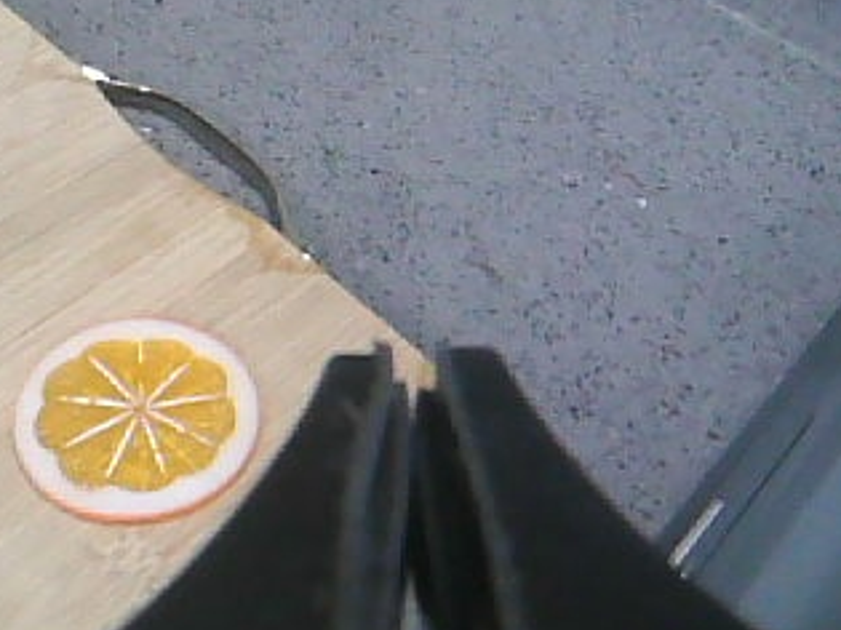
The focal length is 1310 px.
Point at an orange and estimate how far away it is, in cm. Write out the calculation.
Position in the image: (137, 412)
Edges: (17, 419), (257, 419)
Apparent size = 257 − 17 = 240 px
Physical size ≈ 5.7 cm
Depth = focal length × physical size / apparent size = 1310 × 5.7 / 240 = 31.1 cm
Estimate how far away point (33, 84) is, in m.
0.40
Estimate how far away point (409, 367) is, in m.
0.34
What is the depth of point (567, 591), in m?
0.08
